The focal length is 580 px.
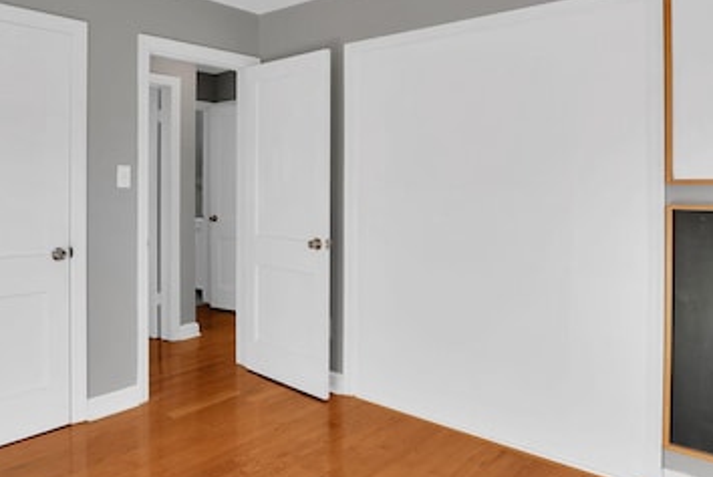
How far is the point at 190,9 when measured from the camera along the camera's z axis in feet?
11.9

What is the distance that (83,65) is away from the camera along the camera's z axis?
10.2 ft

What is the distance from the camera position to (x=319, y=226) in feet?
12.0

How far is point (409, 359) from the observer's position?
3.48 metres

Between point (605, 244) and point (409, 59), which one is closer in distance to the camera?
point (605, 244)

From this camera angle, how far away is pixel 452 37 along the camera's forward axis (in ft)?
10.3

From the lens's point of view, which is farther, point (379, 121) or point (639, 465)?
point (379, 121)

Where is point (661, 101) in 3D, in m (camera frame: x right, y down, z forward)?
(1.31, -0.60, 2.51)

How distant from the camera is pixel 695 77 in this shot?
7.86ft

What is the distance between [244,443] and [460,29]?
8.08ft

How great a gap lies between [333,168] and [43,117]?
1.69 m

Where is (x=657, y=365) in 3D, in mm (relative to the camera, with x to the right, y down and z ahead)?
(1297, 538, 2625)

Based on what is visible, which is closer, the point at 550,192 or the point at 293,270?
the point at 550,192

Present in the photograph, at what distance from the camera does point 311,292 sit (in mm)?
3731

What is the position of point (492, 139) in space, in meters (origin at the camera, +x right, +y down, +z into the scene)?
(0.71, -0.52, 3.04)

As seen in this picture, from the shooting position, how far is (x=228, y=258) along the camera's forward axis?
6.03m

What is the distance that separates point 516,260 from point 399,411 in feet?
3.88

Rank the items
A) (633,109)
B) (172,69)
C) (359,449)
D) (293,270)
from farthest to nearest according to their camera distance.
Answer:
(172,69) → (293,270) → (359,449) → (633,109)

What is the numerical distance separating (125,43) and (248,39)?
978mm

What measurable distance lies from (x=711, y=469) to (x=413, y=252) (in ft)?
5.47

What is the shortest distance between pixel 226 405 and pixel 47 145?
5.93 feet

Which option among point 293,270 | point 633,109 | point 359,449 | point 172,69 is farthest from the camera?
point 172,69

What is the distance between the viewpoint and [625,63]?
2.60m
